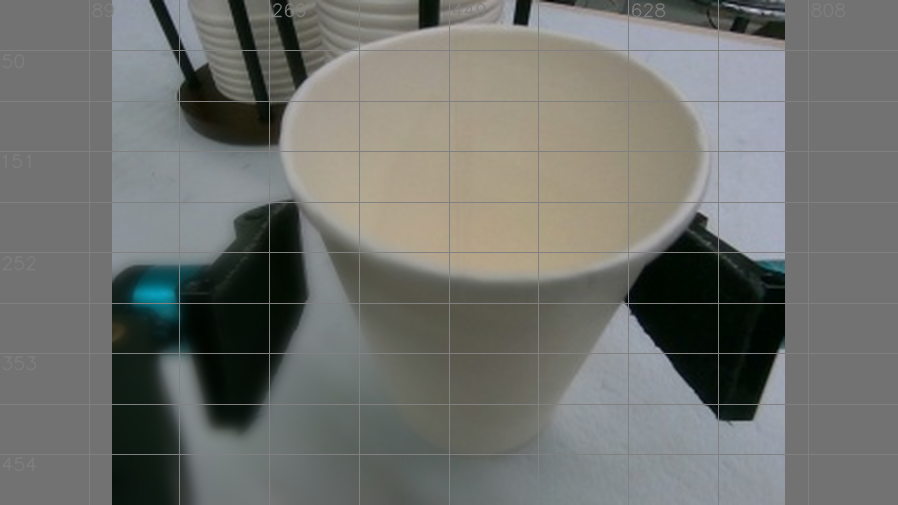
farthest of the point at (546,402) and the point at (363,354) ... The point at (363,354).
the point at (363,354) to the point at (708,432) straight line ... 10.4 cm.
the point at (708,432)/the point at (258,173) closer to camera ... The point at (708,432).
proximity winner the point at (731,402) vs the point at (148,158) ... The point at (731,402).
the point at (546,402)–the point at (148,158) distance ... 22.5 cm.
